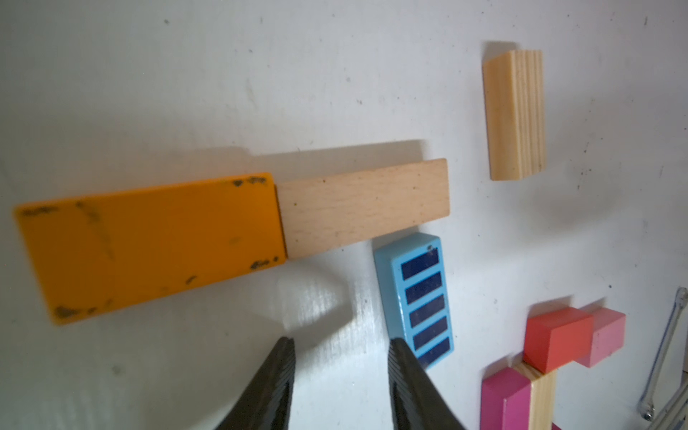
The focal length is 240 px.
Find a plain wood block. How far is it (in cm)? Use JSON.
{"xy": [365, 206], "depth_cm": 9.0}
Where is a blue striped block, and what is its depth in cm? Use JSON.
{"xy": [412, 298], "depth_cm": 10.5}
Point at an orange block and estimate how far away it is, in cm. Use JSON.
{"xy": [148, 246], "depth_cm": 6.5}
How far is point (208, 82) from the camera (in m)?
0.076
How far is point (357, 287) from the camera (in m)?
0.107
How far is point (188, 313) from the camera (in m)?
0.080
